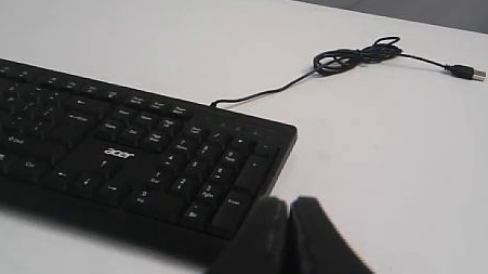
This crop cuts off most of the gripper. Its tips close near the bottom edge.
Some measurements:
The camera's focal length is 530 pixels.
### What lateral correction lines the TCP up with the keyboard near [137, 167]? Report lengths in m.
left: 0.098 meters

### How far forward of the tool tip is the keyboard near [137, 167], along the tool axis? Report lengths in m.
approximately 0.234 meters

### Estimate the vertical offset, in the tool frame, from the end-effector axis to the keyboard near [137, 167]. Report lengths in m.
down: 0.090 meters

